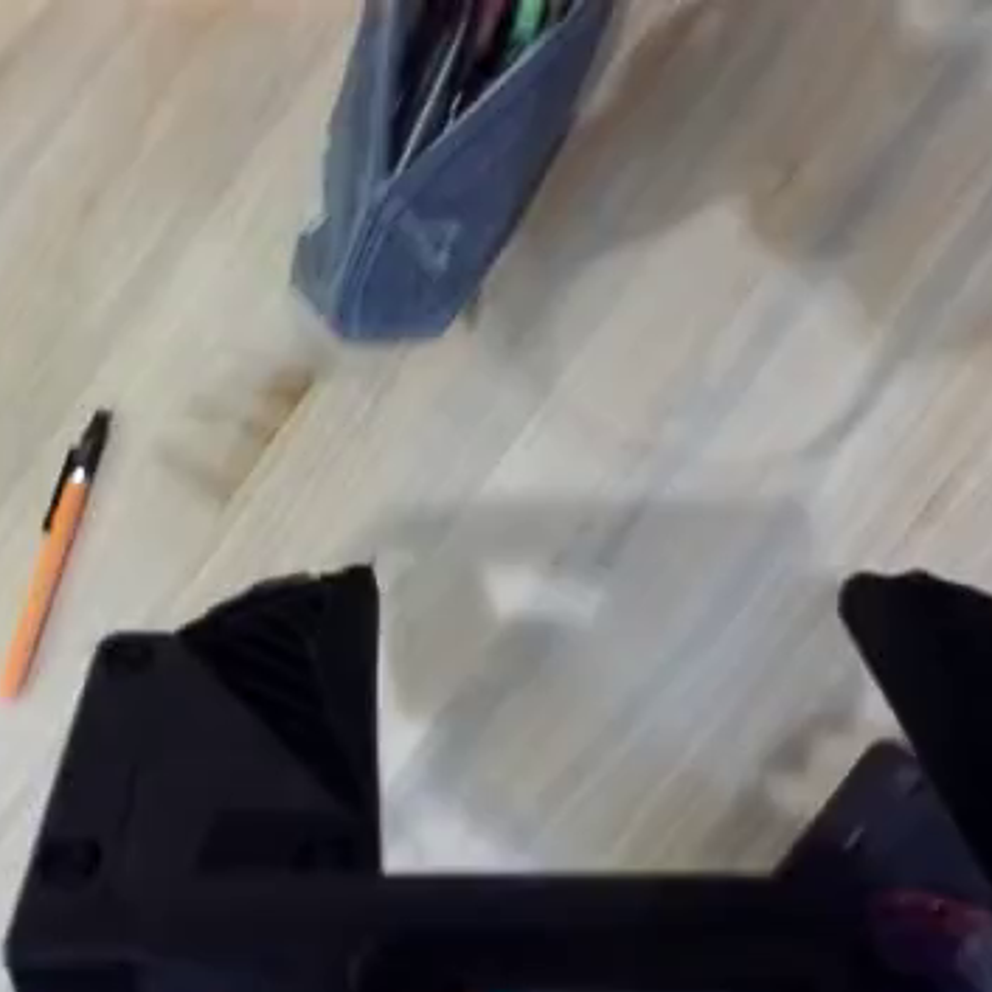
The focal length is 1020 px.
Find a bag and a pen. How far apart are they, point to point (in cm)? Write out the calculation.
Bag: pixel (431, 172), depth ≈ 38.6 cm
Pen: pixel (51, 549), depth ≈ 48.1 cm
Difference across the image ≈ 22.6 cm
Depth difference = 48.1 − 38.6 = 9.5 cm
Straight-line distance = √(difference across the image² + depth difference²) = √(22.6² + 9.5²) = 24.5 cm
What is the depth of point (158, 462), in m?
0.483
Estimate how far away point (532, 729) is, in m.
0.449
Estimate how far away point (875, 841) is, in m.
0.415
